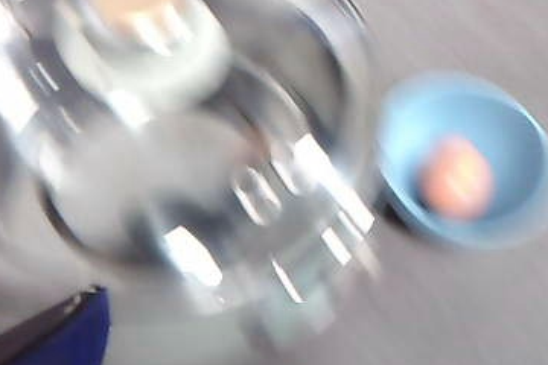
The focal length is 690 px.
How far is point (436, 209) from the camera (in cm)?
46.4
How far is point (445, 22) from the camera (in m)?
0.575
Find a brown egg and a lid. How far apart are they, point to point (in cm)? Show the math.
Brown egg: pixel (455, 178), depth ≈ 46.4 cm
Lid: pixel (207, 168), depth ≈ 43.4 cm
Offset across the image ≈ 16.1 cm
Depth offset = 46.4 - 43.4 = 3.0 cm
Distance = sqrt(offset across the image^2 + depth offset^2) = sqrt(16.1^2 + 3.0^2) = 16.4 cm
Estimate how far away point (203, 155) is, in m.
0.435
